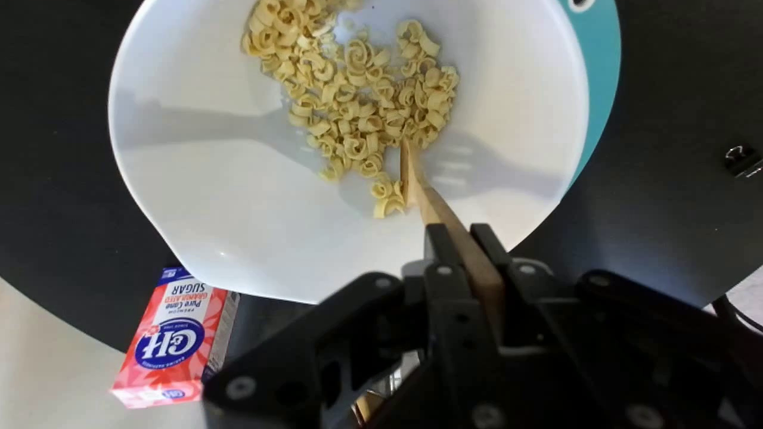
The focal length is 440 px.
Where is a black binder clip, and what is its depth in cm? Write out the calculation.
Position in the image: (743, 161)
Opposite edges: (743, 143), (743, 177)
Size in pixels = 177 - 143 = 34 px
Real size ≈ 4.0 cm
Depth = focal length × real size / size in pixels = 440 × 4.0 / 34 = 51.8 cm
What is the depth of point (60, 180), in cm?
47.2
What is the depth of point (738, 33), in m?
0.389
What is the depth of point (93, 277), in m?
0.583
